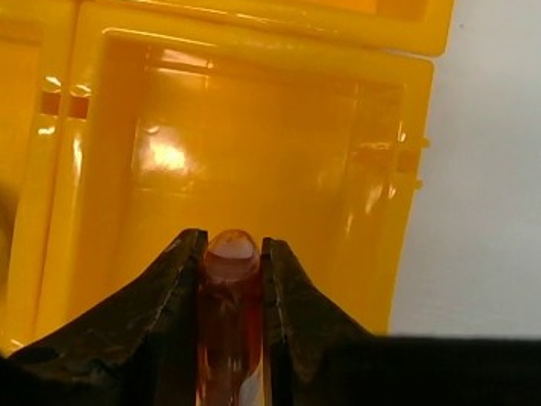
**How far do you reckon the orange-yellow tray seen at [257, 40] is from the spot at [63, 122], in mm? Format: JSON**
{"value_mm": 69}

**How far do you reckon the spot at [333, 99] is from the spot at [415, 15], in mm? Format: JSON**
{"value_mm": 75}

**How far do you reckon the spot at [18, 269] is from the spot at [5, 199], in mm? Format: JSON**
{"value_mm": 83}

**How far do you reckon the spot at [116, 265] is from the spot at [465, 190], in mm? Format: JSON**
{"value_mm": 165}

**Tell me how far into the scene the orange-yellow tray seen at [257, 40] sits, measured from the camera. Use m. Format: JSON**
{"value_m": 0.194}

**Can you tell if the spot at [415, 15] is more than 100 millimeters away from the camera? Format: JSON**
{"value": true}

